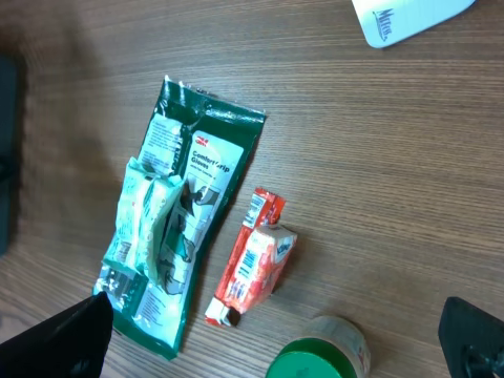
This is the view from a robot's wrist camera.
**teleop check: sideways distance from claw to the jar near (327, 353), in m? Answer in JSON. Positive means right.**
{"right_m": 0.035}

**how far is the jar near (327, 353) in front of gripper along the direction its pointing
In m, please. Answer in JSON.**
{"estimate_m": 0.097}

